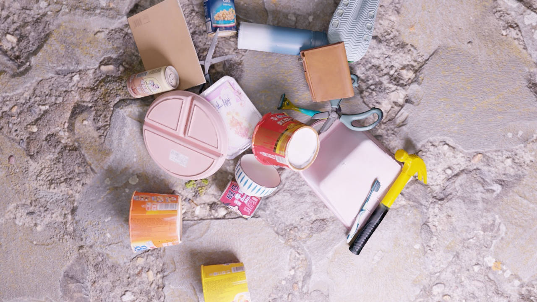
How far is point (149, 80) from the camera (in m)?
0.897
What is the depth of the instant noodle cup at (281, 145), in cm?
91.0
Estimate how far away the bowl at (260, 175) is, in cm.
95.4
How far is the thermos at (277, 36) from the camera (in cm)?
93.0
